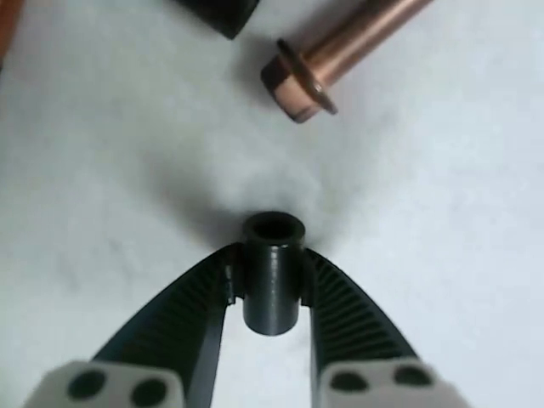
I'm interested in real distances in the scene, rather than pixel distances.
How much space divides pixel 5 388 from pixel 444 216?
0.25 metres

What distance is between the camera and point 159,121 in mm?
135

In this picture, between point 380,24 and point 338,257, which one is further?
point 338,257

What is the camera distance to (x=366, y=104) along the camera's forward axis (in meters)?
0.13

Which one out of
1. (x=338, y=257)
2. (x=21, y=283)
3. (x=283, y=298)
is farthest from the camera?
(x=21, y=283)

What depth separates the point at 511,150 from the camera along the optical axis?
12.9 cm

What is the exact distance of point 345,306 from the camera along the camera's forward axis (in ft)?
0.34

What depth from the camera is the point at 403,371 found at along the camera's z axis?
3.04 inches

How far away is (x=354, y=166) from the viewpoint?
13.7 cm

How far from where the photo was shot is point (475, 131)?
0.418 ft

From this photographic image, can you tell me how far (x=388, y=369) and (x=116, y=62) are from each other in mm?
121

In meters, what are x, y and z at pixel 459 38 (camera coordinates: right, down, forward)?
(0.054, -0.050, 0.116)

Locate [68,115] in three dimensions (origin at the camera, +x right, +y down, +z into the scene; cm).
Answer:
(-7.5, -3.2, 13.7)

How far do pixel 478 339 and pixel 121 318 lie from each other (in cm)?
16.4

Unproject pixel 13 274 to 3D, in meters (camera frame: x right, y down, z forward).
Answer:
(-0.122, 0.032, 0.175)

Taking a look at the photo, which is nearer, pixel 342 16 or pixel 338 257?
pixel 342 16

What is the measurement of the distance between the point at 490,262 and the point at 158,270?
136mm

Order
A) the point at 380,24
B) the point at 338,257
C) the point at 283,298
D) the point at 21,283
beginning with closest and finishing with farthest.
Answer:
the point at 380,24 → the point at 283,298 → the point at 338,257 → the point at 21,283

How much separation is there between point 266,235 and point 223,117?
0.04m

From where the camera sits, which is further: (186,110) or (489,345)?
(489,345)

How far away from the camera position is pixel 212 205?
14.9 cm

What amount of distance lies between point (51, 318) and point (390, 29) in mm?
193

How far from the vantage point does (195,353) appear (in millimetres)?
85
